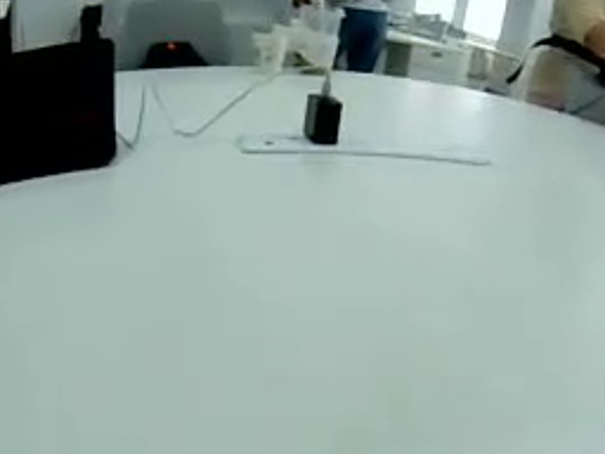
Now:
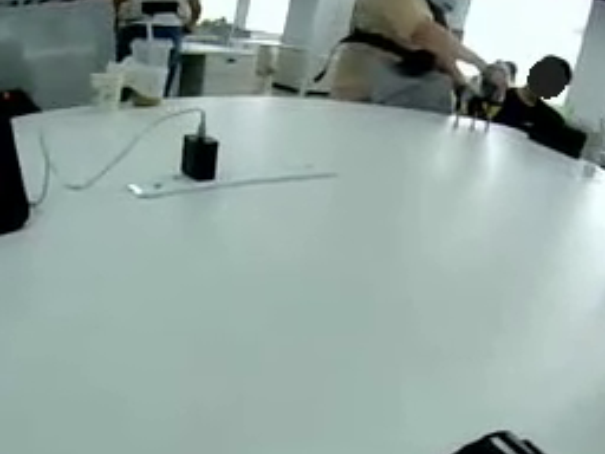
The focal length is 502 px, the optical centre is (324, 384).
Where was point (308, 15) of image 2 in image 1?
[523, 23]
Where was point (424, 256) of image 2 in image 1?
[554, 265]
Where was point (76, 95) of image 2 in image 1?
[248, 56]
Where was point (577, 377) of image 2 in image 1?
out of view
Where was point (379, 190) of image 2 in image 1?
[531, 188]
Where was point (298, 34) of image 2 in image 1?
[512, 41]
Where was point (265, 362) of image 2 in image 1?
[273, 344]
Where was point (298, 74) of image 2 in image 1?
[510, 83]
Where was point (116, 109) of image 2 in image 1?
[282, 73]
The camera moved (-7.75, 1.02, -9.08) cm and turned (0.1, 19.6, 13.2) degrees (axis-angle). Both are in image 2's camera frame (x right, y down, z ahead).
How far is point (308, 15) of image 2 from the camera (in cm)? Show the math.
Same point in image 1: (523, 23)
Lens distortion: too large to triangulate
Depth by eye: about 497.7 cm
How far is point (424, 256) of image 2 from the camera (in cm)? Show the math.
Same point in image 1: (554, 265)
Lens distortion: too large to triangulate
Depth by eye: about 51.1 cm
